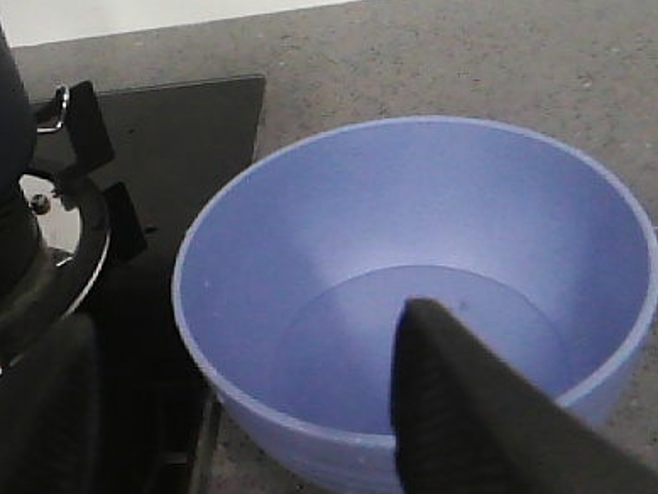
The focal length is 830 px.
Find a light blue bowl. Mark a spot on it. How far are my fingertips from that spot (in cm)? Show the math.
Where the fingertips would meet: pixel (251, 366), depth ≈ 11.7 cm
Light blue bowl: pixel (482, 217), depth ≈ 32.2 cm
Forward = object depth − fingertip depth = 32.2 − 11.7 = 20.5 cm
Right of the fingertips ≈ 9.1 cm
Down from the fingertips ≈ -0.2 cm
Distance = √(forward² + right² + down²) = √(20.5² + 9.1² + (-0.2)²) = 22.4 cm
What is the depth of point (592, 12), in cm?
51.3
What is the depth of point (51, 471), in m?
0.09
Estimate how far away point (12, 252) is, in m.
0.38
